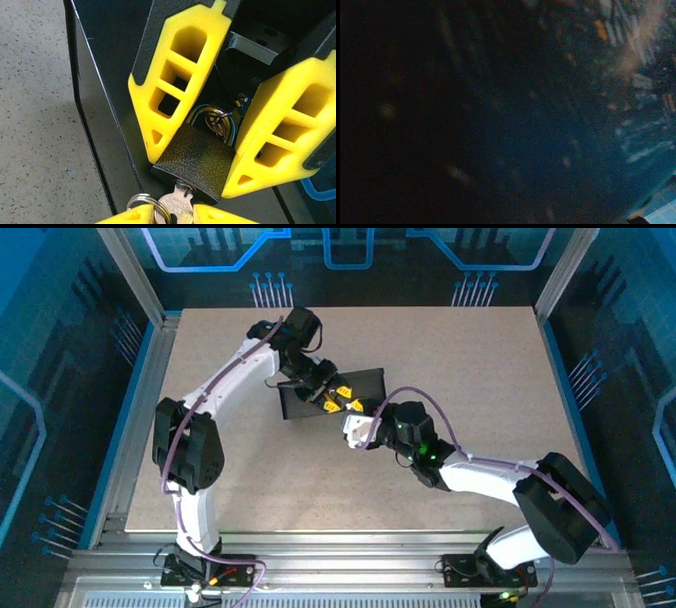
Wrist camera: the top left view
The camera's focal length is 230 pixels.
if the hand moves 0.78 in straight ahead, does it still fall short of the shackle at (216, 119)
Yes.

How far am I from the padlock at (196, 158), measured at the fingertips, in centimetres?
Around 2.5 cm.

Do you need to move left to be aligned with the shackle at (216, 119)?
No.

